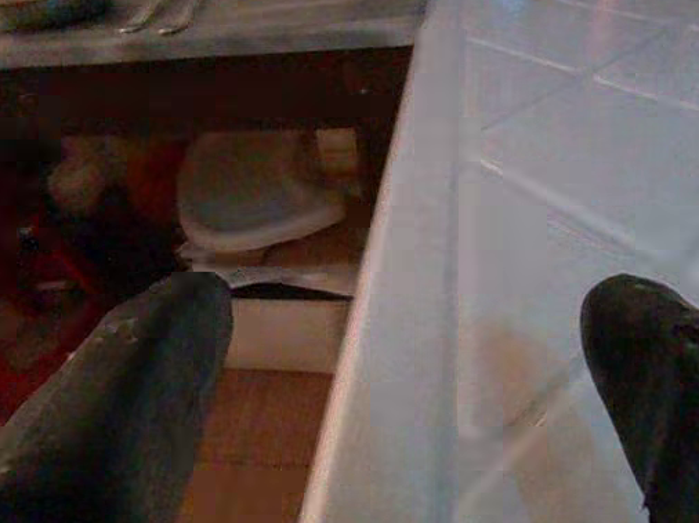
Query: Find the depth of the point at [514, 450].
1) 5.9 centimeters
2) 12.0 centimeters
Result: 2
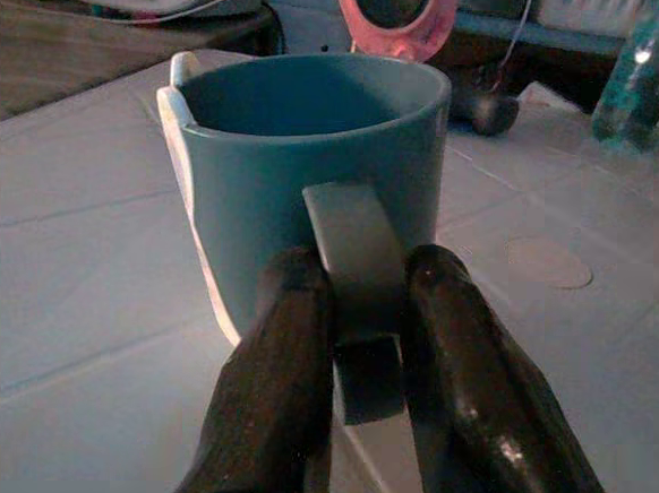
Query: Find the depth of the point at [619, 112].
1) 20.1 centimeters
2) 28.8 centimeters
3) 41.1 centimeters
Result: 3
